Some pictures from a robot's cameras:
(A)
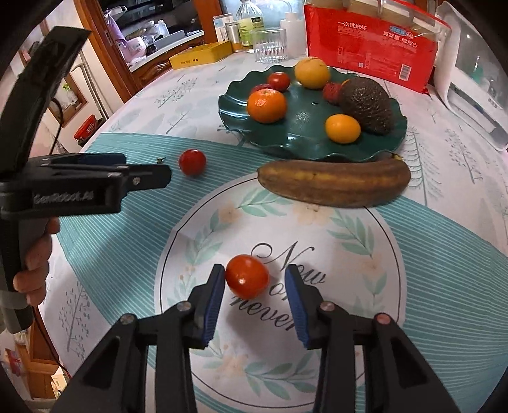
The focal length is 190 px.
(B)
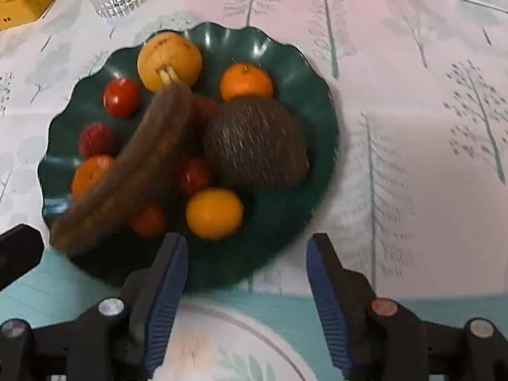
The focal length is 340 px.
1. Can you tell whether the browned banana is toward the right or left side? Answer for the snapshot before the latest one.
Right.
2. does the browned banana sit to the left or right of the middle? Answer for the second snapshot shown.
Left.
